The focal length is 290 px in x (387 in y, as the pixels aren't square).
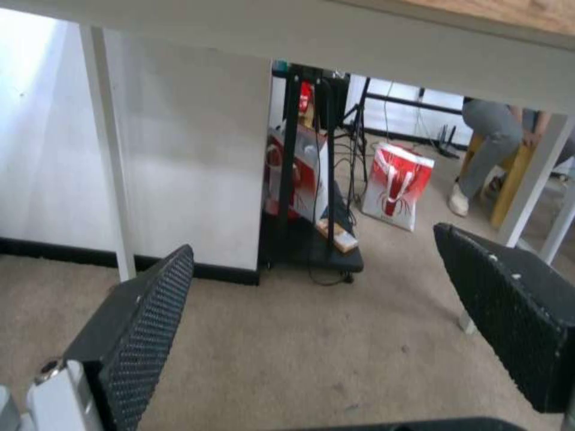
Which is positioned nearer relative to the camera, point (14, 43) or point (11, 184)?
point (14, 43)

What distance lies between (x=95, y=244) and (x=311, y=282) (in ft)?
2.598

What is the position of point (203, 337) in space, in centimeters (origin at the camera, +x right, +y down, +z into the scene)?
(-25.9, 26.5, 88.7)

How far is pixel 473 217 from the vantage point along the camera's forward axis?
73.47 inches

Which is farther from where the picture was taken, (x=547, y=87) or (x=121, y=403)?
(x=547, y=87)

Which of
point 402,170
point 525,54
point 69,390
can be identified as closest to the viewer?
point 69,390

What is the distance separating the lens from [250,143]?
897 mm

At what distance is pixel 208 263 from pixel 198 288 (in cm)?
7.5

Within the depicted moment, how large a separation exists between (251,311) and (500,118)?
5.368 feet

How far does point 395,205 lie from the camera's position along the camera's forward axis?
5.063 feet

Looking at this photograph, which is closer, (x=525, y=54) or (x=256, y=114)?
(x=525, y=54)

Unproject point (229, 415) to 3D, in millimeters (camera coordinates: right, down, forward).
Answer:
(-149, 363, 725)

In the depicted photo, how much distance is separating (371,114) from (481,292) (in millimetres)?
3015

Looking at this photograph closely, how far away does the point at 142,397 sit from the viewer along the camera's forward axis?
8.2 cm

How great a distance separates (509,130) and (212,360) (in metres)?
1.773

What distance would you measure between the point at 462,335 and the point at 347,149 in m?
1.531

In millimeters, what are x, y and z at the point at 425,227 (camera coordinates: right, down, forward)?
(782, 24, 1661)

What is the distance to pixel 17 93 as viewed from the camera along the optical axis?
82.1 centimetres

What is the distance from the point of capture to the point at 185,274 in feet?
0.361

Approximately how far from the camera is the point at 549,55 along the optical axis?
0.733 ft

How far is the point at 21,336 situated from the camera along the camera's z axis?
2.622 feet

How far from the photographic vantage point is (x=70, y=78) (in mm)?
810

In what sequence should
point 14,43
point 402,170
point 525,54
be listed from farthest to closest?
1. point 402,170
2. point 14,43
3. point 525,54
